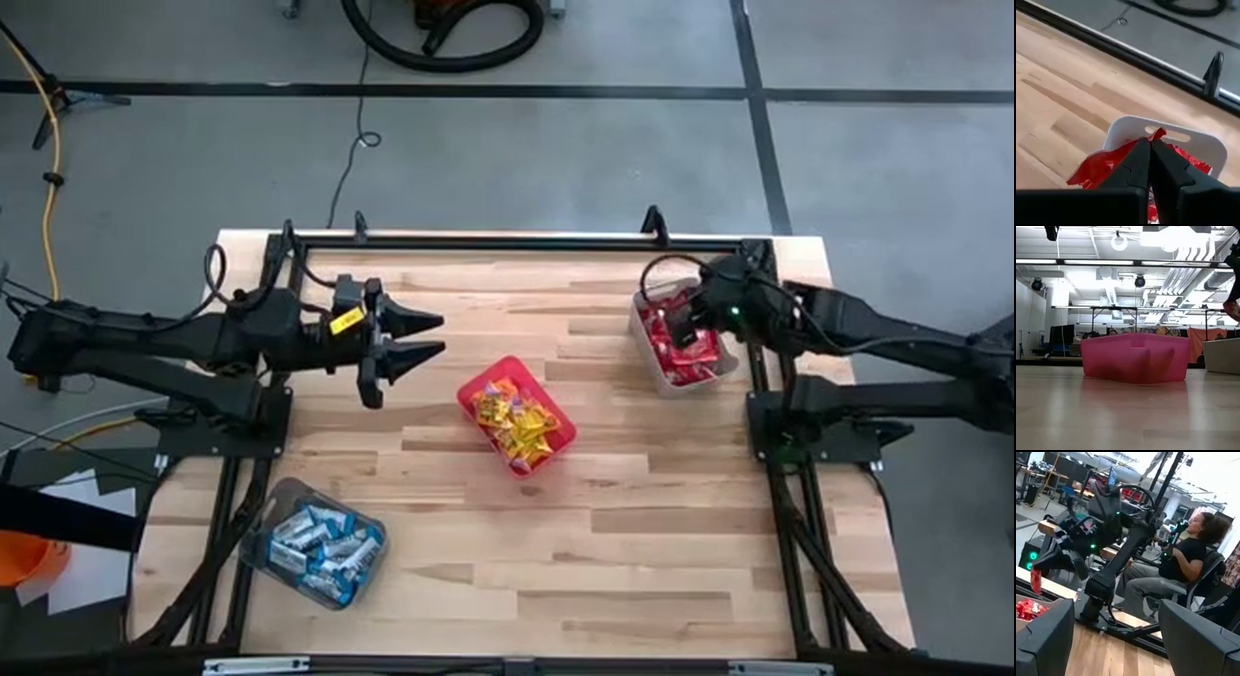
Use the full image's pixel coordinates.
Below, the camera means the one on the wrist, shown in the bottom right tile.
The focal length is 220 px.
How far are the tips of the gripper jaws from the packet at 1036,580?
42.3 cm

